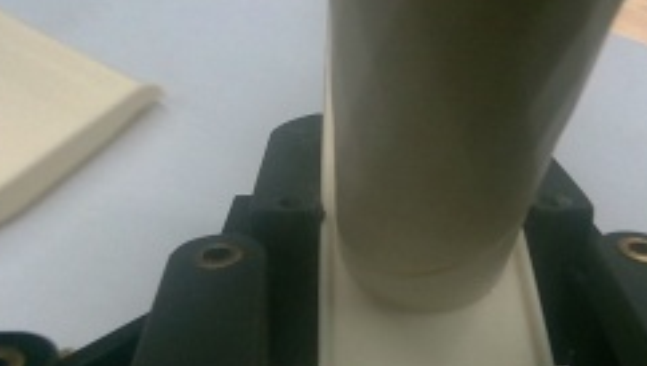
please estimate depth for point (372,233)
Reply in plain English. The camera depth at point (372,233) is 2.9 in.
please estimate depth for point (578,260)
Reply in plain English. The camera depth at point (578,260) is 3.1 in.
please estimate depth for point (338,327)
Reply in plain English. The camera depth at point (338,327) is 3.0 in.
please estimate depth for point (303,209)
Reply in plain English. The camera depth at point (303,209) is 3.3 in.
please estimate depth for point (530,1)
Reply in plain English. The camera depth at point (530,1) is 1.8 in.
